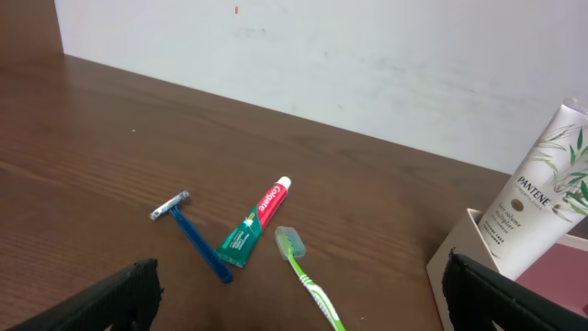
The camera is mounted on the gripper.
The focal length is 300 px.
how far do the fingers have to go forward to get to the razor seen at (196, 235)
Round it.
Still 16cm.

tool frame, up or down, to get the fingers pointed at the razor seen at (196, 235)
It's down in the gripper's frame.

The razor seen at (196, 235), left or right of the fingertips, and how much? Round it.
Around 10cm to the left.

